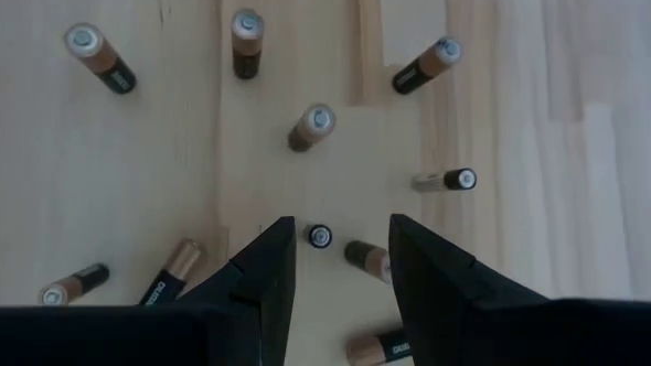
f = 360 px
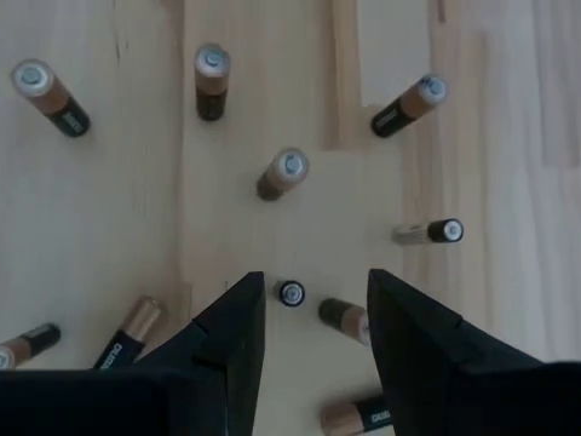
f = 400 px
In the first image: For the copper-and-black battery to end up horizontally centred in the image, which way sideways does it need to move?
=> Right.
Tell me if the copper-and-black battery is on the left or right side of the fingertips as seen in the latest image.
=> Left.
